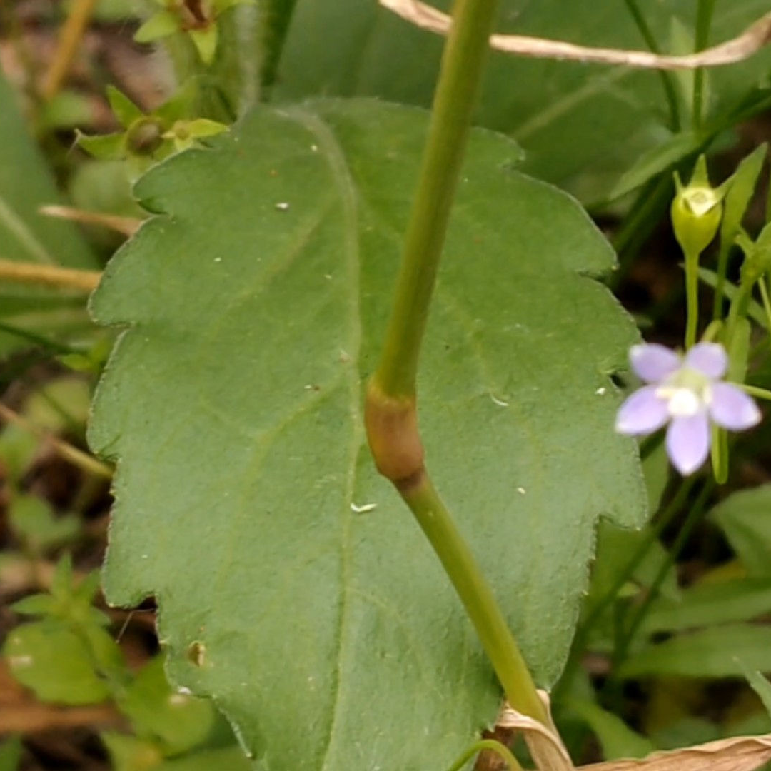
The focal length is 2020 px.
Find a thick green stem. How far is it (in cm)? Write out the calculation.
Position in the image: (476, 598)
Edges: (417, 480), (545, 724)
Size in pixels = √((545 − 417)² + (724 − 480)²) = 276 px
True size ≈ 2.3 cm
Depth = focal length × true size / size in pixels = 2020 × 2.3 / 276 = 16.8 cm
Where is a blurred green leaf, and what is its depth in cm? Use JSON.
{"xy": [719, 652], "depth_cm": 21.5}
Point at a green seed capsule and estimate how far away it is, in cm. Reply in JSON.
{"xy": [696, 217], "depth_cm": 17.1}
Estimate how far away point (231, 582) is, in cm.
18.5
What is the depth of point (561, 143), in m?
0.251
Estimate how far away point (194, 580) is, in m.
0.185
